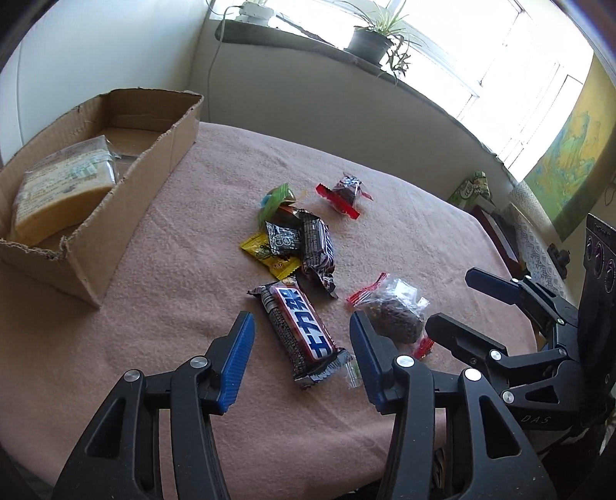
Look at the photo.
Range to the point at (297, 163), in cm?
Roughly 30.3 centimeters.
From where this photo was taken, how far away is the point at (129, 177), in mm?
Roughly 114 millimeters.
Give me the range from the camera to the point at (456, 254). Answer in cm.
Roughly 32.1 centimeters.
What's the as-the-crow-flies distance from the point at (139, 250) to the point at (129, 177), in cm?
Roughly 5.9 centimeters.
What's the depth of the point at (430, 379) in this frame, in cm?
Roughly 6.2 centimeters.
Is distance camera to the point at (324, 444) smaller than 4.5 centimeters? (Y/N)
N.
